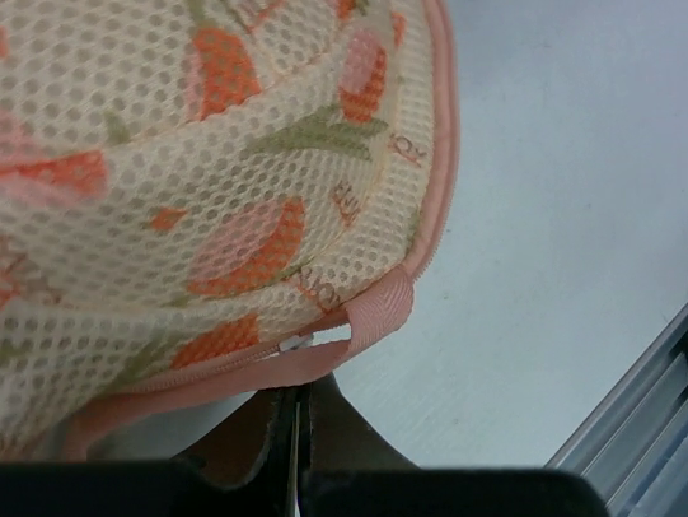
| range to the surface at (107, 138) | 87 mm |
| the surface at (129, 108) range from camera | 89 mm |
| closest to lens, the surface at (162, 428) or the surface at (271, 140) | the surface at (271, 140) |
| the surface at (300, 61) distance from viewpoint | 103 mm |
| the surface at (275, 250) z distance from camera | 105 mm |
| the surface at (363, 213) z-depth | 119 mm |
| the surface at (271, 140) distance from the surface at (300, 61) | 18 mm |
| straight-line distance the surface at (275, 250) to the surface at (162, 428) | 86 mm |
